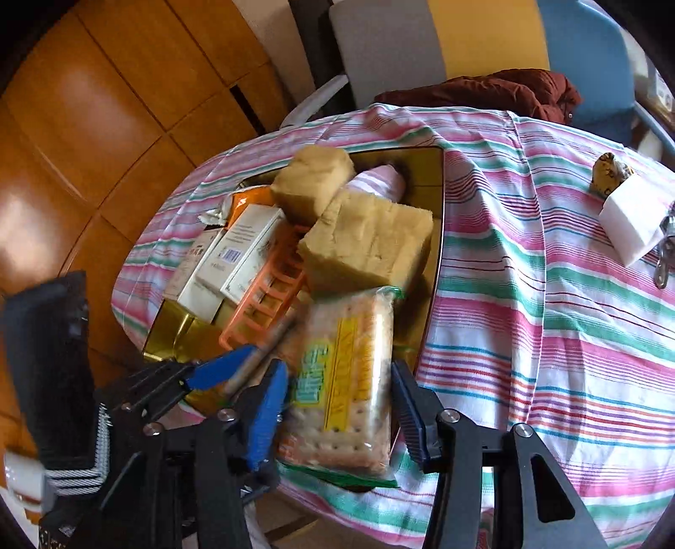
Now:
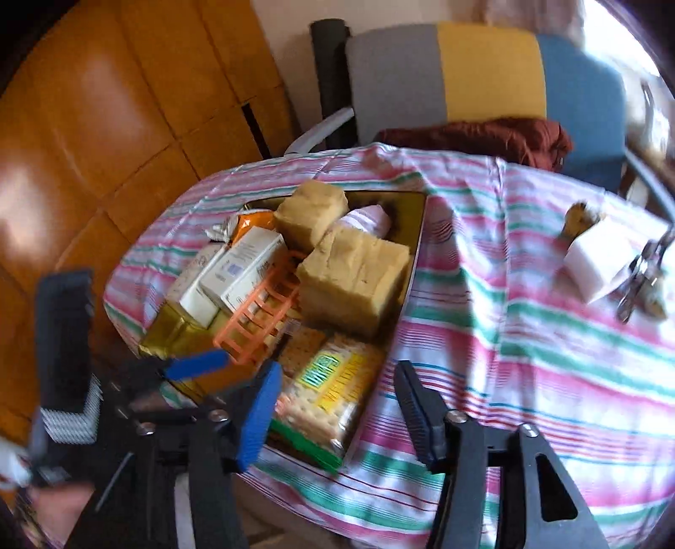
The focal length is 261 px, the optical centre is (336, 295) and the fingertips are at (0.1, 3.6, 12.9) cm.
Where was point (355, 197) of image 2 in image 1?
[360, 159]
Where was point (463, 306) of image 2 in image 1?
[499, 274]
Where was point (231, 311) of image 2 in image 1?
[235, 302]
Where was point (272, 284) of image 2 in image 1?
[277, 265]
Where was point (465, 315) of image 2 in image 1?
[504, 284]
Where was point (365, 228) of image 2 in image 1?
[377, 192]
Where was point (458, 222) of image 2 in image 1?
[481, 177]
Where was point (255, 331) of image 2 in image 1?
[263, 322]
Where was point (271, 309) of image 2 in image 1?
[279, 294]
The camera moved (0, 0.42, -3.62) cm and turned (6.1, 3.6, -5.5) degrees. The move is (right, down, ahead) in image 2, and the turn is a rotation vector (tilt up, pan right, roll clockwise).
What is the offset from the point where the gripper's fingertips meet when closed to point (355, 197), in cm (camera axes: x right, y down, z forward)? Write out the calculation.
Match in image 1: (360, 159)
Lens distortion: too large to triangulate
Depth ~ 29.4 cm
Right of the camera ~ 2.2 cm
Down from the camera ~ -11.7 cm
From the fingertips = (right, down, depth) - fingertips = (2.2, -11.7, 29.4) - (0.1, 3.6, 12.9) = (2.1, -15.3, 16.5) cm
Between the fingers? no
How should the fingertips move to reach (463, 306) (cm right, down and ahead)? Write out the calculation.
Match in image 1: (499, 274)
Lens distortion: too large to triangulate
Depth ~ 21.2 cm
Right of the camera ~ 11.3 cm
Down from the camera ~ 0.9 cm
From the fingertips = (right, down, depth) - fingertips = (11.3, 0.9, 21.2) - (0.1, 3.6, 12.9) = (11.2, -2.7, 8.3) cm
Between the fingers? no
